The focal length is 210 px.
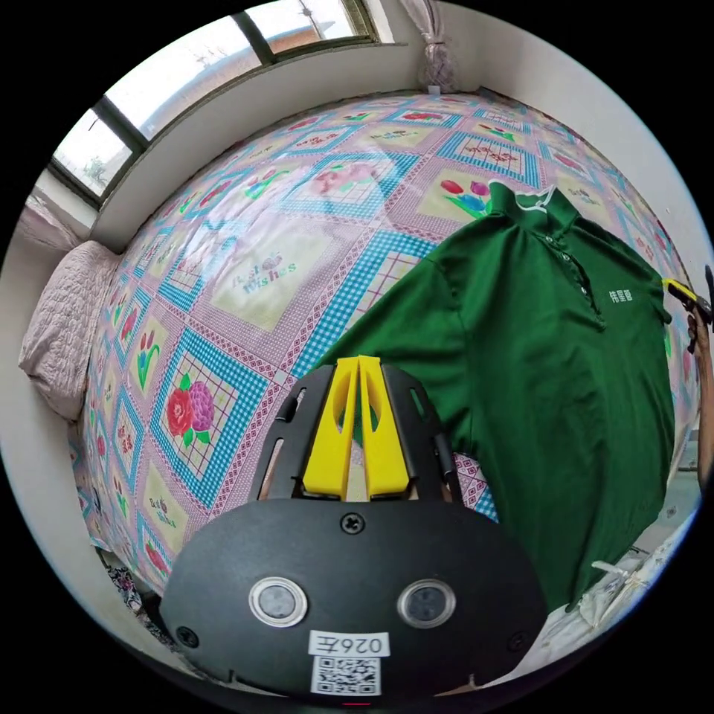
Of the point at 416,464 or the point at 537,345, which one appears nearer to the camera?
the point at 416,464

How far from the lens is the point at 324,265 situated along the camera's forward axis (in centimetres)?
28.6

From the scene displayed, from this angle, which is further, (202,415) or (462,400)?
(202,415)

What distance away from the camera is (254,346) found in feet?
0.92

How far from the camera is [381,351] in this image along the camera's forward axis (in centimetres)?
23.5

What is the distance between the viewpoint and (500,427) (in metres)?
0.19

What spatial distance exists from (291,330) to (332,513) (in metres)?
0.26

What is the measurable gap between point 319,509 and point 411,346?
0.20 meters

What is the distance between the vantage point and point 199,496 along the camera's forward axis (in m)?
0.24

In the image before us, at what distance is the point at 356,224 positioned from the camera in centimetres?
29.5

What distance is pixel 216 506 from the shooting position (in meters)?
0.23

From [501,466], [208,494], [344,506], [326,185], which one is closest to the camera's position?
[344,506]

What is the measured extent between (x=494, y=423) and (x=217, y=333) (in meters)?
0.42

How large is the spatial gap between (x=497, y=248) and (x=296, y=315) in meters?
0.30

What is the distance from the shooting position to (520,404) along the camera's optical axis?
190mm

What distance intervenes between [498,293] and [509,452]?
187mm

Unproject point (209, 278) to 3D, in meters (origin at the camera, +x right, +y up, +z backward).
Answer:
(-0.313, 0.173, -0.342)

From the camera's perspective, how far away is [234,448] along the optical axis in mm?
253

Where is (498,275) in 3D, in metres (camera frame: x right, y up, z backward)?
(0.175, 0.112, -0.221)

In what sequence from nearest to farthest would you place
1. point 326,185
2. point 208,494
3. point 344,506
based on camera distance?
point 344,506 < point 208,494 < point 326,185

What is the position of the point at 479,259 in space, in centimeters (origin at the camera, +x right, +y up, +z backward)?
(15.8, 13.8, -23.5)

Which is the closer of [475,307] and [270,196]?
[475,307]

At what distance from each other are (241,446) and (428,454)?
27.7 centimetres
